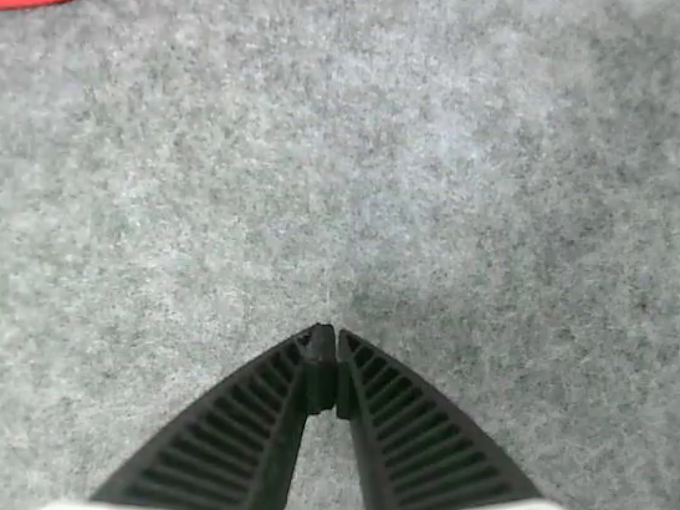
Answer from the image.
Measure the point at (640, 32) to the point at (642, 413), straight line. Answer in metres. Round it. 0.10 m.
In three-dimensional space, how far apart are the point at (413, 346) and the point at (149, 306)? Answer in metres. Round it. 0.07 m.
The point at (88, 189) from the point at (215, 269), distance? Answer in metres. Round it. 0.04 m.
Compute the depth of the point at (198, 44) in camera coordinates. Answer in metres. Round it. 0.15 m.
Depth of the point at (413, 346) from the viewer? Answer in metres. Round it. 0.14 m.
